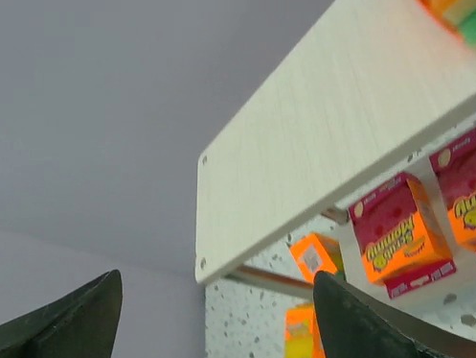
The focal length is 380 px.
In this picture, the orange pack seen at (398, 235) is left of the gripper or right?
right

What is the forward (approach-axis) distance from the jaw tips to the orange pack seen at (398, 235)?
0.242 m

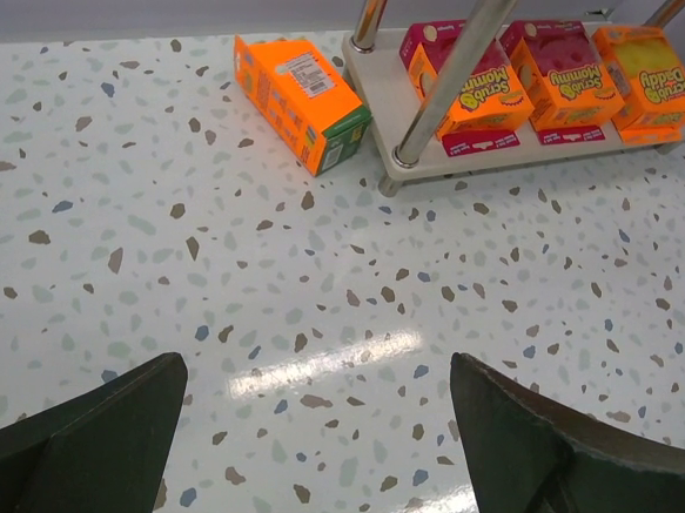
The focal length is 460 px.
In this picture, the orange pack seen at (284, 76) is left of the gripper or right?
left

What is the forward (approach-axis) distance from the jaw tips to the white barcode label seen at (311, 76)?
0.409 m

